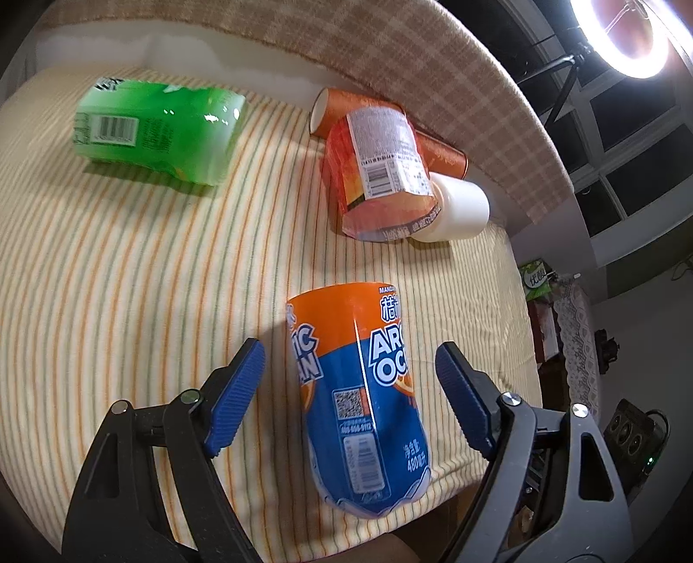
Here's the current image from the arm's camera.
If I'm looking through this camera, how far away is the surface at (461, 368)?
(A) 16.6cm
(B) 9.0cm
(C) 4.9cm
(B) 9.0cm
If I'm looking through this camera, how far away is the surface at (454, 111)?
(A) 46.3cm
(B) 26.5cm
(B) 26.5cm
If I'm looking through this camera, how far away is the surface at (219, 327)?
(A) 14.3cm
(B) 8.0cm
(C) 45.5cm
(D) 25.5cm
(A) 14.3cm
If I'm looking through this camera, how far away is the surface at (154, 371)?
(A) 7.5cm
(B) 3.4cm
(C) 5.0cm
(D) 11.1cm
(D) 11.1cm
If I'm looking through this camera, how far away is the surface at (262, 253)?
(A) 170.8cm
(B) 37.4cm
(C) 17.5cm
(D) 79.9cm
(C) 17.5cm
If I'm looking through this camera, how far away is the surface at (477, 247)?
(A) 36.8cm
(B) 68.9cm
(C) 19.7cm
(A) 36.8cm
